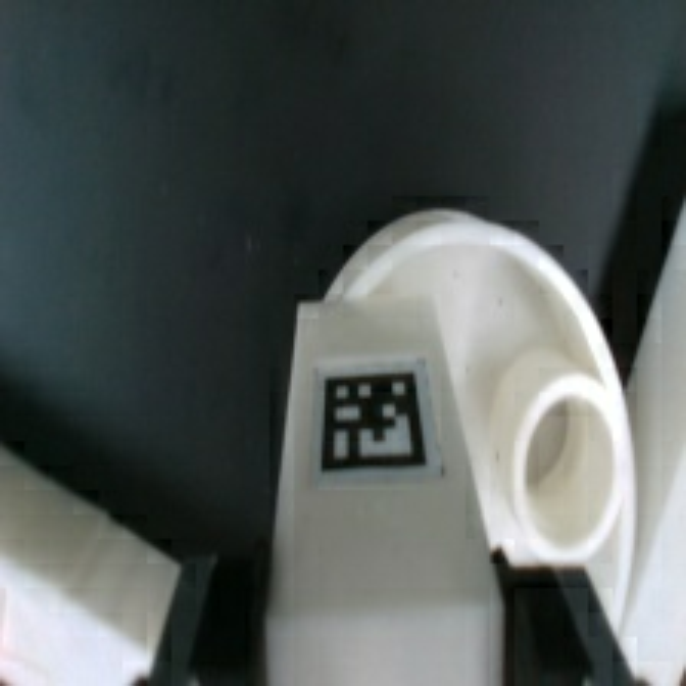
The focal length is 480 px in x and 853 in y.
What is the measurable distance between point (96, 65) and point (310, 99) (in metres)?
0.07

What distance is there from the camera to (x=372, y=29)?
15.0 centimetres

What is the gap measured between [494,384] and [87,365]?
134mm

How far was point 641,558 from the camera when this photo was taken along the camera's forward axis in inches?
5.58

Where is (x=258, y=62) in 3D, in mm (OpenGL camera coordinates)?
(-28, 48, -150)

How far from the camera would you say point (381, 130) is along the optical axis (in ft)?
0.50

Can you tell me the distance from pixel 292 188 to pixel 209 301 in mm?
34

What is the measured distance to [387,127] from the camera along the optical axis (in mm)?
154

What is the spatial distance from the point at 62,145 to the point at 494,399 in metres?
0.14

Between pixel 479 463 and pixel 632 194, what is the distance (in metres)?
0.07

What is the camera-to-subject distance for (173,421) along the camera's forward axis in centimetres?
16.3

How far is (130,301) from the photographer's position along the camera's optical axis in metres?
0.16

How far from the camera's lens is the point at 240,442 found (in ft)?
0.54

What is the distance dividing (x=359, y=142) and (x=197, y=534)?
9.3cm

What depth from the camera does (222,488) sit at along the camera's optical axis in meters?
0.17

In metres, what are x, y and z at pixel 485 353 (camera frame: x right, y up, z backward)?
(0.045, -0.003, -0.157)

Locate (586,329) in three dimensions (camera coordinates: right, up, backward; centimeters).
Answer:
(6.7, 0.1, -13.7)

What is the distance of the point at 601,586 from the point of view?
14.9cm

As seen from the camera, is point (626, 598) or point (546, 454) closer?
point (626, 598)
